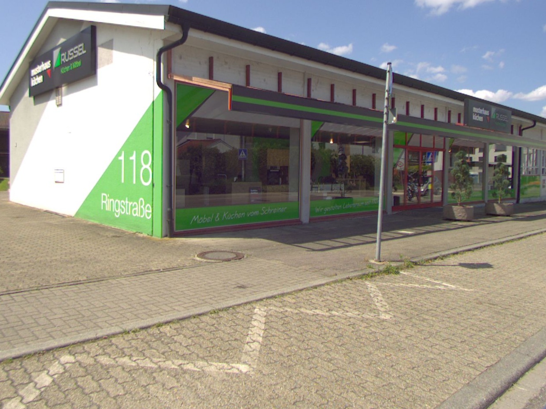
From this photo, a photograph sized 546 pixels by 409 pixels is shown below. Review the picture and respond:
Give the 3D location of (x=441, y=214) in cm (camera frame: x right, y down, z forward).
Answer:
(550, 30, 1507)

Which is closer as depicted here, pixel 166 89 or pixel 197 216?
pixel 166 89

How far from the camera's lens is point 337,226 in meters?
11.3

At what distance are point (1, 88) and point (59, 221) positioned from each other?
8946 mm

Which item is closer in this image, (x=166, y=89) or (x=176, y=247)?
(x=176, y=247)

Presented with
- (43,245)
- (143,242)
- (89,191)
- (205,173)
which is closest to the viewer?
(43,245)

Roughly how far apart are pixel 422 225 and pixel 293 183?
349cm

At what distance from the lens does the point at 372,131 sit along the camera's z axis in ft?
47.0

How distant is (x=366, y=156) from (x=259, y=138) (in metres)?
11.4

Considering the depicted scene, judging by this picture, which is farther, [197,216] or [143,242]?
[197,216]

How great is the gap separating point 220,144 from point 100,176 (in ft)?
23.7

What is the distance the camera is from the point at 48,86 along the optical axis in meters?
12.7

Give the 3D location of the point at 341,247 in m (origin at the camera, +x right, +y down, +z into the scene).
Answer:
(1.19, 0.73, 7.95)

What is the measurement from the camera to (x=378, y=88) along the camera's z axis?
47.3 ft

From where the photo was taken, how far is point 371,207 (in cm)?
1456

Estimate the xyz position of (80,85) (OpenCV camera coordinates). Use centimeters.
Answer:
(-533, -318, 1132)

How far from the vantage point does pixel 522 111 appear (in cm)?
2214

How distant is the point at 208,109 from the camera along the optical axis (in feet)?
31.0

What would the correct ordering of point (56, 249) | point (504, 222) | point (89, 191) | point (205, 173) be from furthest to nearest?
1. point (205, 173)
2. point (504, 222)
3. point (89, 191)
4. point (56, 249)

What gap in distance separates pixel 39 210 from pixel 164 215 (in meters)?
7.31

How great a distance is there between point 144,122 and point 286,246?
404cm

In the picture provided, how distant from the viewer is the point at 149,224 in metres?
9.03

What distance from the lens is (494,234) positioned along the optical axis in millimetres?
10528
